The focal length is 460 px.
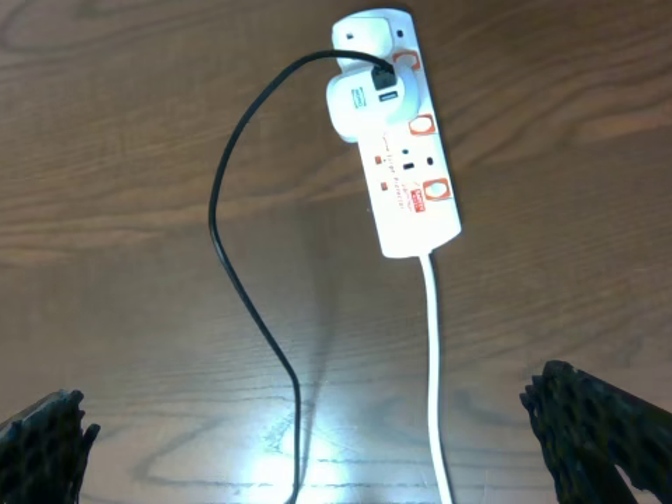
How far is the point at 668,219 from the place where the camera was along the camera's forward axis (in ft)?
1.241

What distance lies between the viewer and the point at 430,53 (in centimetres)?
40.0

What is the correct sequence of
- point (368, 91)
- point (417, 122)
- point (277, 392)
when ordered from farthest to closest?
point (277, 392)
point (417, 122)
point (368, 91)

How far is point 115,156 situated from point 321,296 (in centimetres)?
24.7

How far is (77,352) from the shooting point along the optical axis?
43.5cm

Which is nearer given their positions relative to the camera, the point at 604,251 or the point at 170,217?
the point at 604,251

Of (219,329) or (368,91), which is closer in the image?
(368,91)

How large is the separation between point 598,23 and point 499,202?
164mm

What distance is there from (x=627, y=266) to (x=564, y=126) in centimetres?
12.2

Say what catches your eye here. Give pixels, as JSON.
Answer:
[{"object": "charger", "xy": [213, 223]}]

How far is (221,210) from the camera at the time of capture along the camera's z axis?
16.48 inches

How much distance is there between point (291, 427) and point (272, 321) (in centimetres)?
9.8

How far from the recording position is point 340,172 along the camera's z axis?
40.7 centimetres

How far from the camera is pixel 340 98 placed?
1.144 feet

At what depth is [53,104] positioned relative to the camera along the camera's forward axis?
44.0 centimetres

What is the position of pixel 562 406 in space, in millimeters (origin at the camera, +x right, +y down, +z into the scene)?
(42, 29, 89)

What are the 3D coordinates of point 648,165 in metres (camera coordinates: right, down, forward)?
(0.244, -0.068, 0.380)

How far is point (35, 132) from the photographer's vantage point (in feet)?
1.451
